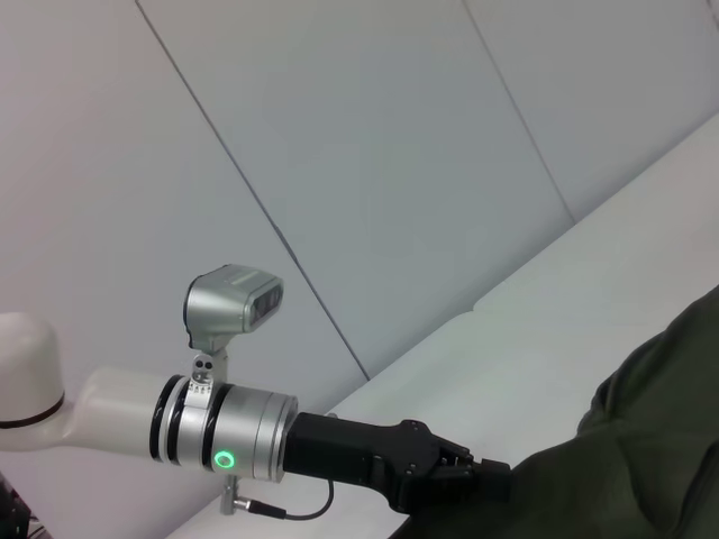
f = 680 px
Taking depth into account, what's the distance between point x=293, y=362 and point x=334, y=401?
7.5 centimeters
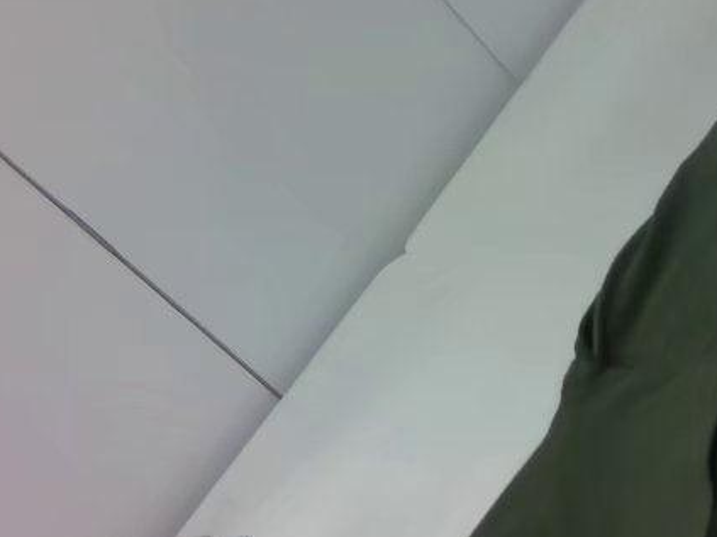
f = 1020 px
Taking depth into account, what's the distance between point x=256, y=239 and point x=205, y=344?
9.8 centimeters
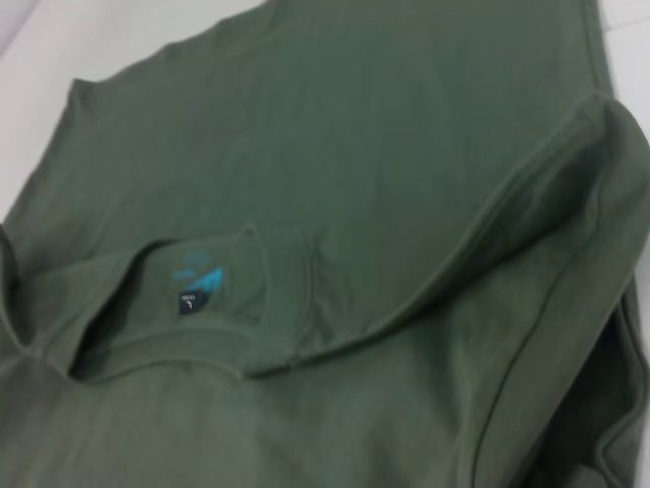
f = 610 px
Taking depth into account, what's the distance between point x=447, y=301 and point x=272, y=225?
13.8 centimeters
